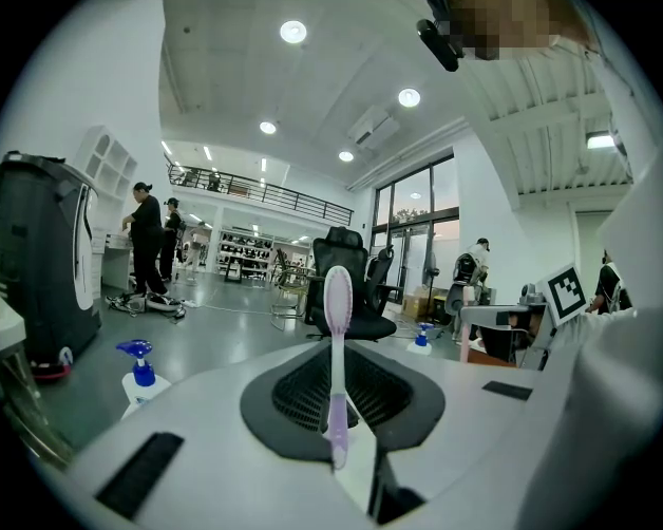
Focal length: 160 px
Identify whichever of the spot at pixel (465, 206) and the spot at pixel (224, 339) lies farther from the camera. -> the spot at pixel (465, 206)
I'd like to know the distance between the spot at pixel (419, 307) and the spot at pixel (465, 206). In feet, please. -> 8.3 ft
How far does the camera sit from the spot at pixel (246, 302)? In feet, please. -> 8.0 ft
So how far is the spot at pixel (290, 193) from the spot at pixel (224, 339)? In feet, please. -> 19.1 ft
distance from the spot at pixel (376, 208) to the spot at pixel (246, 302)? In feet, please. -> 18.5 ft
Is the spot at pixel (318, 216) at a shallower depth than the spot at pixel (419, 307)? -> no
